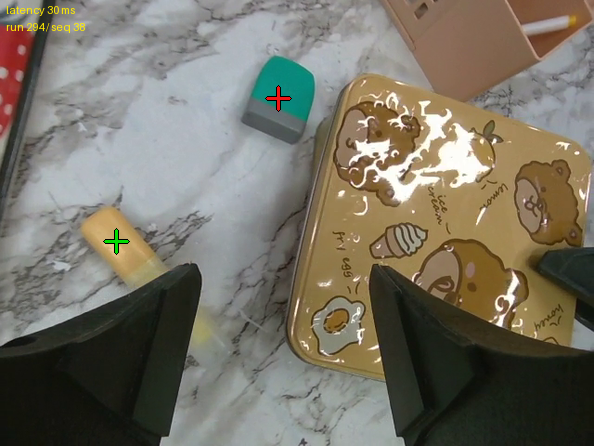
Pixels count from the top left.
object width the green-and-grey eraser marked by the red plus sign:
4 cm
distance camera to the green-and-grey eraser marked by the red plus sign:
25 cm
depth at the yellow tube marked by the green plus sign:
21 cm
